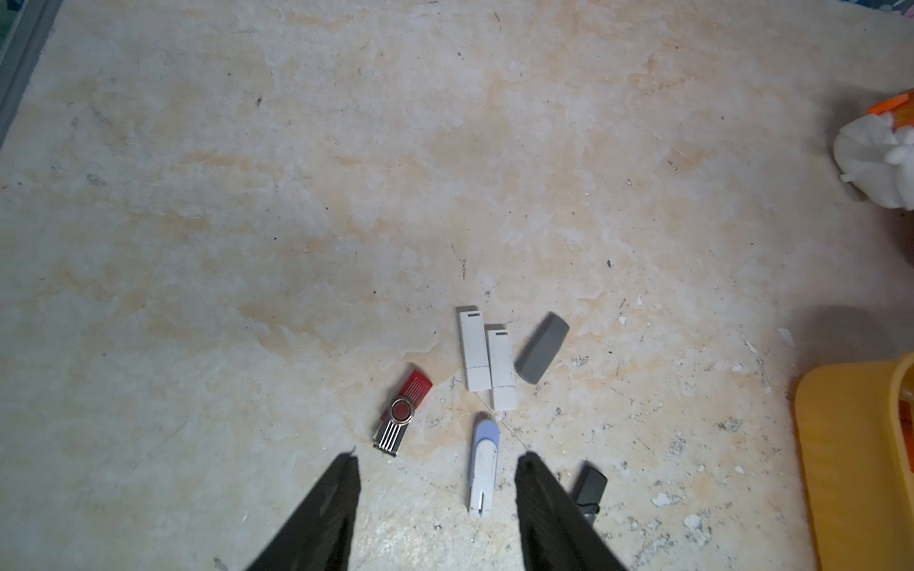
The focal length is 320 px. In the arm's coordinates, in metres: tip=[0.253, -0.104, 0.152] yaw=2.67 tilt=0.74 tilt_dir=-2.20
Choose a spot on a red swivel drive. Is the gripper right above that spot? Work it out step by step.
Red swivel drive: at (402, 410)
Going straight down, the gripper lands at: (416, 416)
Error right in the image: about -0.010 m
Error up in the image: about 0.004 m
Image right, in the arm's axes = (cos(yaw), sin(yaw)) = (cos(2.67), sin(2.67)) = (-0.891, 0.454)
Image up, in the arm's axes = (-sin(yaw), cos(yaw)) = (-0.454, -0.891)
Move = error right * image right + error up * image up = -0.010 * (-0.891, 0.454) + 0.004 * (-0.454, -0.891) = (0.007, -0.008) m
New position = tip + move = (0.253, -0.104) + (0.007, -0.008) = (0.260, -0.112) m
Length of the move = sqrt(0.007^2 + (-0.008)^2) = 0.011 m
Lined up (within 0.02 m)? 0.011 < 0.02, so yes
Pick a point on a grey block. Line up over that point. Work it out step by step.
Grey block: at (543, 349)
Going straight down, the gripper lands at: (416, 416)
Error right in the image: about 0.095 m
Error up in the image: about 0.044 m
Image right, in the arm's axes = (cos(yaw), sin(yaw)) = (cos(2.67), sin(2.67)) = (-0.891, 0.454)
Image up, in the arm's axes = (-sin(yaw), cos(yaw)) = (-0.454, -0.891)
Move = error right * image right + error up * image up = 0.095 * (-0.891, 0.454) + 0.044 * (-0.454, -0.891) = (-0.105, 0.004) m
New position = tip + move = (0.253, -0.104) + (-0.105, 0.004) = (0.148, -0.100) m
Length of the move = sqrt((-0.105)^2 + 0.004^2) = 0.105 m
Lined up already (within 0.02 m)? 0.105 >= 0.02, so no
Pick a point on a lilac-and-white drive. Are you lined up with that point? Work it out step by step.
Lilac-and-white drive: at (483, 470)
Going straight down, the gripper lands at: (416, 416)
Error right in the image: about 0.046 m
Error up in the image: about -0.034 m
Image right, in the arm's axes = (cos(yaw), sin(yaw)) = (cos(2.67), sin(2.67)) = (-0.891, 0.454)
Image up, in the arm's axes = (-sin(yaw), cos(yaw)) = (-0.454, -0.891)
Move = error right * image right + error up * image up = 0.046 * (-0.891, 0.454) + (-0.034) * (-0.454, -0.891) = (-0.026, 0.051) m
New position = tip + move = (0.253, -0.104) + (-0.026, 0.051) = (0.227, -0.053) m
Length of the move = sqrt((-0.026)^2 + 0.051^2) = 0.057 m
Lined up (within 0.02 m)? 0.057 >= 0.02, so no
